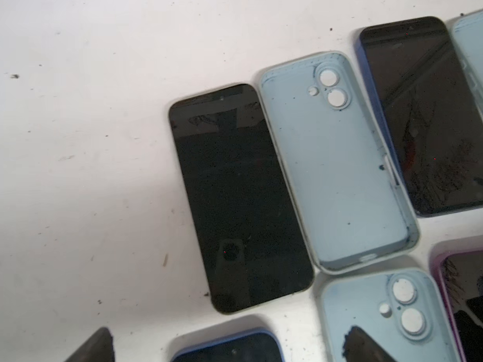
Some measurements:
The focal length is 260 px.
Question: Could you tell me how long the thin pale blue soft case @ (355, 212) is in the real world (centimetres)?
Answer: The physical length of the thin pale blue soft case @ (355, 212) comes to roughly 15.3 centimetres.

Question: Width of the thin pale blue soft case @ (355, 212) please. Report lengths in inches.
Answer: In reality, the thin pale blue soft case @ (355, 212) is 3.1 inches wide.

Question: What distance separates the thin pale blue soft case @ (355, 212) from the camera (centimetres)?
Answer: From the lens, the thin pale blue soft case @ (355, 212) is about 18.9 centimetres away.

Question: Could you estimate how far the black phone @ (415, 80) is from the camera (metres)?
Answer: Measured from the camera, the black phone @ (415, 80) is 0.205 metres away.

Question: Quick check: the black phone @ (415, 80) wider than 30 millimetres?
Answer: yes

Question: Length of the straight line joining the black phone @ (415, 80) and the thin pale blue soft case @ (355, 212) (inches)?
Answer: distance from the black phone @ (415, 80) to the thin pale blue soft case @ (355, 212) is roughly 4.3 inches

